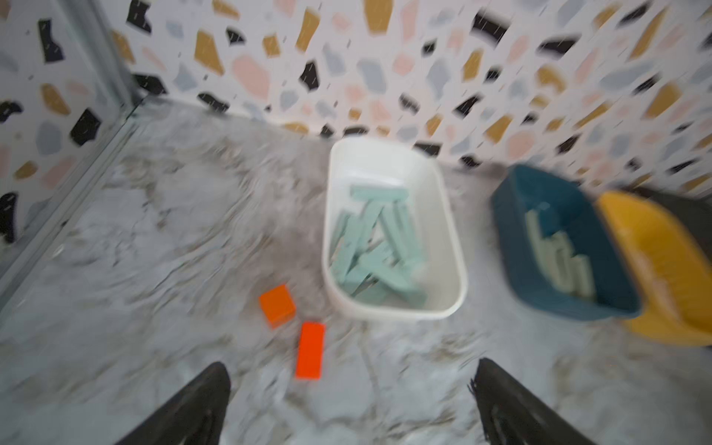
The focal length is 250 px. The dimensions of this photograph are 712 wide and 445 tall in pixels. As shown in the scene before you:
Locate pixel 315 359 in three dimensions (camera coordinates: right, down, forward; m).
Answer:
(-0.036, 0.120, 0.249)

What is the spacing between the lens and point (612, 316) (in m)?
0.315

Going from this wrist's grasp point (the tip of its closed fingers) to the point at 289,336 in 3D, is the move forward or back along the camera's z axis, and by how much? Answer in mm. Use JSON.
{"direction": "forward", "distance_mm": 170}

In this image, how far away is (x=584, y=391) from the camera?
32.0 cm

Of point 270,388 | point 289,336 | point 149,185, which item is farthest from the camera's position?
point 149,185

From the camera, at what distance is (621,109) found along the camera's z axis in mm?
421

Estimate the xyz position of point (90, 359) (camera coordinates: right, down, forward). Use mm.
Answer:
(-228, 105, 218)

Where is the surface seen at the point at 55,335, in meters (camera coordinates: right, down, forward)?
(-0.262, 0.086, 0.220)

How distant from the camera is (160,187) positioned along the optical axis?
0.316m

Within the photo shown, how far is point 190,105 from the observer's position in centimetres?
41.6

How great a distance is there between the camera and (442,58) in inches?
14.40

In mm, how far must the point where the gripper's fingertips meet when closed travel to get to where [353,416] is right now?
191

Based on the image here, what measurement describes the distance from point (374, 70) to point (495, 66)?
0.180 m

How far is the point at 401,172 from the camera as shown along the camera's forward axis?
0.404 m

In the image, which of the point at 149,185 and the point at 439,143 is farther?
the point at 439,143

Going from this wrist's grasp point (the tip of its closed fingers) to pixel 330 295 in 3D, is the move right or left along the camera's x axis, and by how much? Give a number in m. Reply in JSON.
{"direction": "left", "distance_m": 0.025}

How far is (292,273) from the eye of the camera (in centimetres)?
30.1

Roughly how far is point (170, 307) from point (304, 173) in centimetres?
23.3

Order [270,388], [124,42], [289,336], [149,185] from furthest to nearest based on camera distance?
[124,42] > [149,185] > [289,336] > [270,388]

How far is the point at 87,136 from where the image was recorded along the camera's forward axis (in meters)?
0.358

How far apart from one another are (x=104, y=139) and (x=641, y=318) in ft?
2.706

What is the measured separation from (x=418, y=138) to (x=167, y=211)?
0.414 m

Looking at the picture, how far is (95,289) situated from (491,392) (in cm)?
33.9

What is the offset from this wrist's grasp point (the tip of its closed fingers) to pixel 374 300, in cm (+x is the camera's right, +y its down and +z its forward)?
(2.8, 2.9, 21.0)

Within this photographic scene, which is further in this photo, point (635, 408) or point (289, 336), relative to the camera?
point (635, 408)

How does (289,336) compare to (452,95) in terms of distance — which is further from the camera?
(452,95)

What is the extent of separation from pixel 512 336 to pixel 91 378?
0.454 meters
